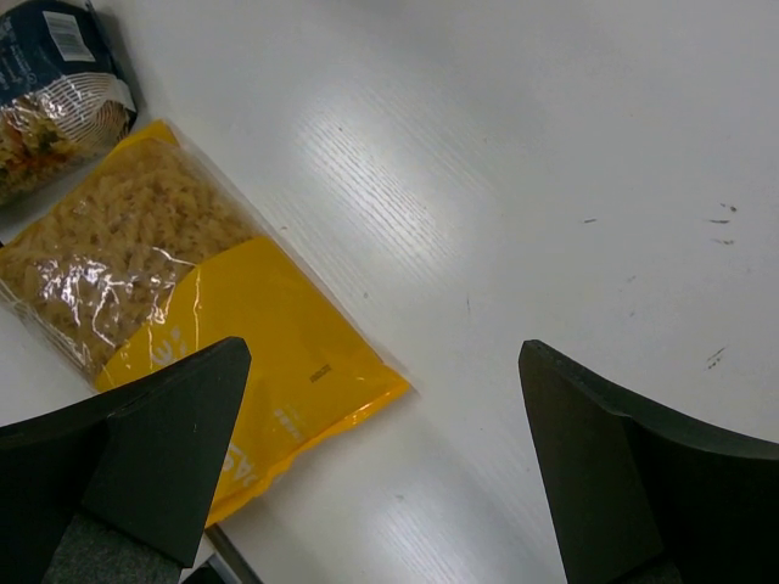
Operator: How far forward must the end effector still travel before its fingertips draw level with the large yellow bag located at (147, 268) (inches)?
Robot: 5
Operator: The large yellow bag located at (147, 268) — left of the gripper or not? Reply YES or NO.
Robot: YES
